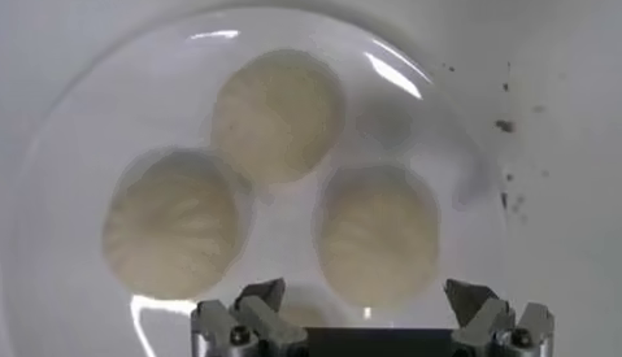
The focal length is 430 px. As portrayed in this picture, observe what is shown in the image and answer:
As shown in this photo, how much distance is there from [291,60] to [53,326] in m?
0.226

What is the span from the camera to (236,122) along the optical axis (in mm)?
282

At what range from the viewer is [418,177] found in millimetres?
293

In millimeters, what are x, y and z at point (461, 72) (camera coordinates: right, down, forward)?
(111, -78, 306)

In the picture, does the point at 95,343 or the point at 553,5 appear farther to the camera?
the point at 553,5

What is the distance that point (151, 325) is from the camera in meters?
0.283

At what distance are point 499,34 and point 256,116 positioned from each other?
0.191 meters

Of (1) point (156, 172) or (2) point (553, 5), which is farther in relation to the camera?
(2) point (553, 5)

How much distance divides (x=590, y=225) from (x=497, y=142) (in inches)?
3.79

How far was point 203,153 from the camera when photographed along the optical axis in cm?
28.7

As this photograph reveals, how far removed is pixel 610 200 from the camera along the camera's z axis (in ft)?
1.003

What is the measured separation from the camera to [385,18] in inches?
12.03

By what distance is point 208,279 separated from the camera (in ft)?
0.848

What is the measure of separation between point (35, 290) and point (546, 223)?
1.147ft

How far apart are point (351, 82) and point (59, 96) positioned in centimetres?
19.2

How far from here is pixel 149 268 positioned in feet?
0.811

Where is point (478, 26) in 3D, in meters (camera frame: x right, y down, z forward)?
(0.125, -0.113, 0.309)

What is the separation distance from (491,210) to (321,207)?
0.390 ft

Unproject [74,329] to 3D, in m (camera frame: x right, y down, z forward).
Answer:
(-0.149, 0.096, 0.279)

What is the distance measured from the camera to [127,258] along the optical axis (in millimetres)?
247
